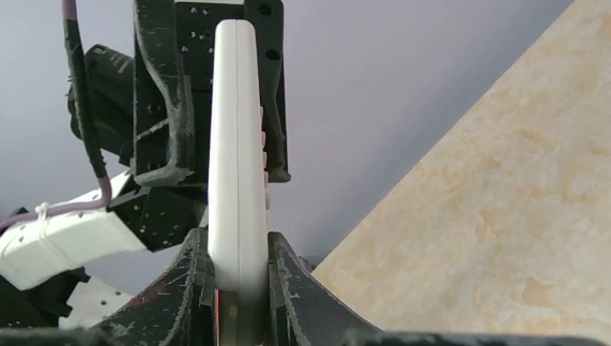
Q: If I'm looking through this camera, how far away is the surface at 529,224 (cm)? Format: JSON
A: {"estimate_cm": 52.7}
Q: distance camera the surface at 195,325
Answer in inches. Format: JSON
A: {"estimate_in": 2.9}
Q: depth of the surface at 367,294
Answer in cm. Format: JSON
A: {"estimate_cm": 65.5}
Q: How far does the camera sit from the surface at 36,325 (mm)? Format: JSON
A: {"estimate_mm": 461}
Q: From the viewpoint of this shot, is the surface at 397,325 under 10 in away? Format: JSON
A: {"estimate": false}
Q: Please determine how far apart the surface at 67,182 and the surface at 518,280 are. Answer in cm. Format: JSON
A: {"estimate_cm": 65.9}
